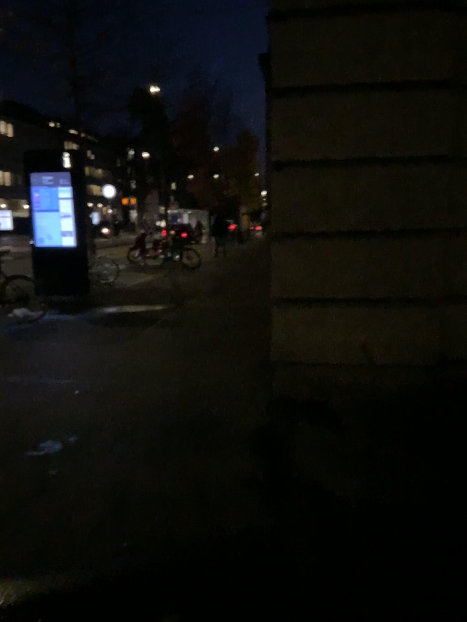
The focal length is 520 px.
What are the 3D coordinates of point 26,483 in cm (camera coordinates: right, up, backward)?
(-109, -95, -276)

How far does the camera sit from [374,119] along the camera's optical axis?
367 centimetres

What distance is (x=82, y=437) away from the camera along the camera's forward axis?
11.0 feet

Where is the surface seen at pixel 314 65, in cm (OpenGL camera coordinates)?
(57, 168, -366)

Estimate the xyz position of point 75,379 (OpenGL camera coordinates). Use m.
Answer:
(-1.39, -0.66, -4.60)

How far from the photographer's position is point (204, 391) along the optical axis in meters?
4.33

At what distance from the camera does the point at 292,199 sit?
12.6 feet

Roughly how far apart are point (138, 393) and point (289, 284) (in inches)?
59.4

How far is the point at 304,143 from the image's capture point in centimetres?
379

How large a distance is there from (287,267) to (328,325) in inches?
21.7

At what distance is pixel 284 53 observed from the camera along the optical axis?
3.67m

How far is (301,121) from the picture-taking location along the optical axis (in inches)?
148

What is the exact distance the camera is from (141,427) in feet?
11.6

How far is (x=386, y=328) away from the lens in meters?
3.93
